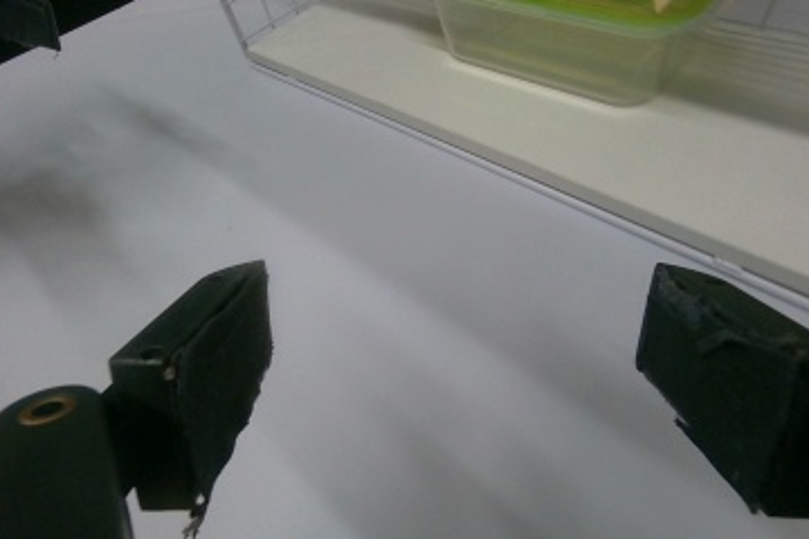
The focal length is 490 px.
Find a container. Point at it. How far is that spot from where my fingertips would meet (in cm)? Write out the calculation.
Where the fingertips would meet: at (444, 297), depth ≈ 11.2 cm
Container: at (601, 50), depth ≈ 23.1 cm
Forward = object depth − fingertip depth = 23.1 − 11.2 = 11.9 cm
Right of the fingertips ≈ 8.4 cm
Down from the fingertips ≈ -11.0 cm
Straight-line distance = √(forward² + right² + down²) = √(11.9² + 8.4² + (-11.0)²) = 18.3 cm
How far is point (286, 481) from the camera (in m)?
0.17
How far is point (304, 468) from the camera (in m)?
0.17
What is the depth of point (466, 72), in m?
0.29
